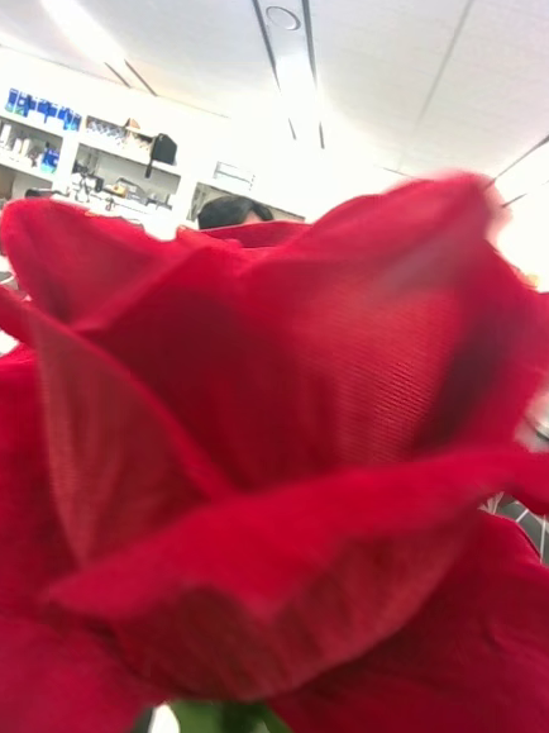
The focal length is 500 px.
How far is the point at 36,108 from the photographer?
18.859 ft

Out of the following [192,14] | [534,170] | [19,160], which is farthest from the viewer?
[19,160]

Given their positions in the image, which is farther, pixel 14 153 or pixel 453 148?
pixel 14 153

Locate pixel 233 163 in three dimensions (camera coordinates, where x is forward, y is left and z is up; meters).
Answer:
(5.815, 0.478, 2.352)

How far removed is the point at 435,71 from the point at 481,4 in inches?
29.21

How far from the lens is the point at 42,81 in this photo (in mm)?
5819

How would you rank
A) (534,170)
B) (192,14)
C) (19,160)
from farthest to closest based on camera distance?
(19,160) → (534,170) → (192,14)

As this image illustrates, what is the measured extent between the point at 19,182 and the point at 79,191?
4.336m

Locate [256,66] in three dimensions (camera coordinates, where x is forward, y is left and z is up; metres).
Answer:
(4.399, 0.161, 2.634)

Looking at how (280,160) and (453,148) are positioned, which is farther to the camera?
(280,160)

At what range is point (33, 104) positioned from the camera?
5.754 m

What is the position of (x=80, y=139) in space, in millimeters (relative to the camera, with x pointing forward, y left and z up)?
(5728, 2236, 2611)

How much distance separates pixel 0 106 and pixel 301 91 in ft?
12.050

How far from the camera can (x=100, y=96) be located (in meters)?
5.837

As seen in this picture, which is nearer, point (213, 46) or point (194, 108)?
point (213, 46)

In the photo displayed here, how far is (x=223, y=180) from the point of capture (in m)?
5.796

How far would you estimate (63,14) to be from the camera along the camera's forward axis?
465.2cm

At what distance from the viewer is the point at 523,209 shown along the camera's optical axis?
16.729ft

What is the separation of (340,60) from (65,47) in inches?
129.88

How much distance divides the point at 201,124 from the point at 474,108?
3.196 meters

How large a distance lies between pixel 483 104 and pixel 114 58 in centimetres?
375.8

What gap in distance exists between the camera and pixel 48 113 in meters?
5.752

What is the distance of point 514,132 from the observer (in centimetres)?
403.3
